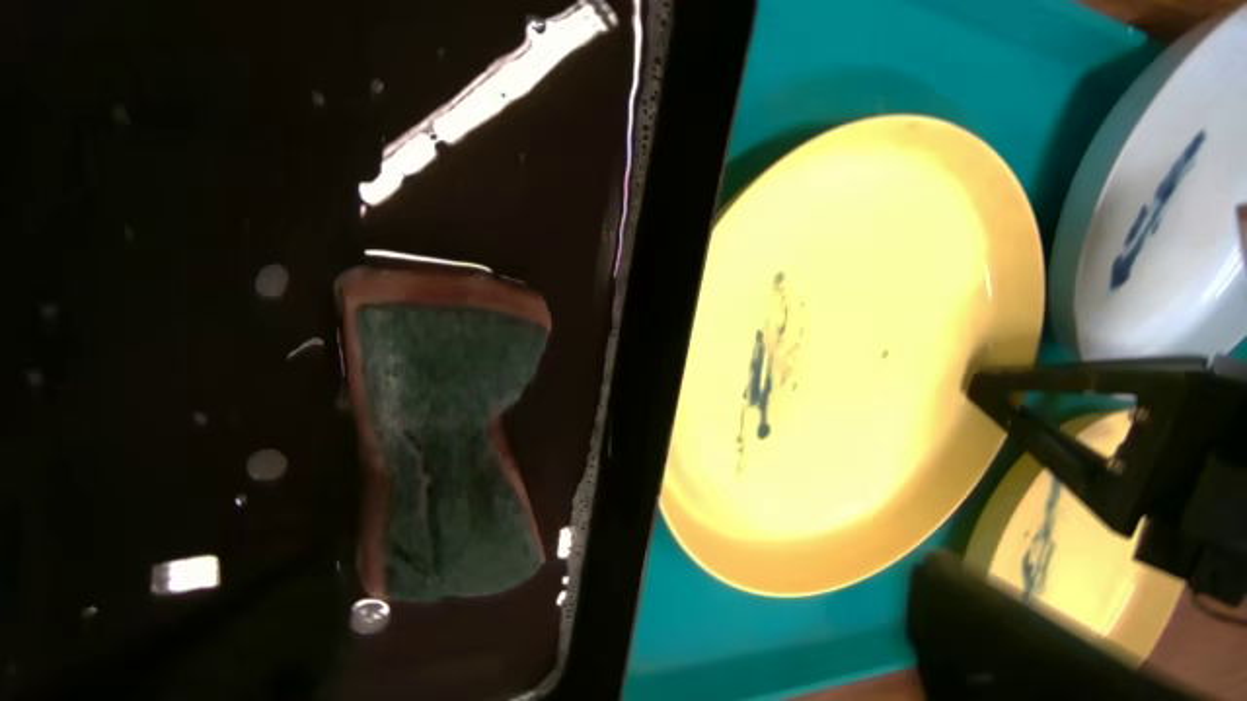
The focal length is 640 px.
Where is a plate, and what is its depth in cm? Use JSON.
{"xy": [871, 281], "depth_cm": 24.6}
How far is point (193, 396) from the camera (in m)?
0.162
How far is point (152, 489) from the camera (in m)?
0.165
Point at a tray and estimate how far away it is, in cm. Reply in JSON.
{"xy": [1020, 67], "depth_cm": 25.3}
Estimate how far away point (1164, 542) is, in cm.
22.2
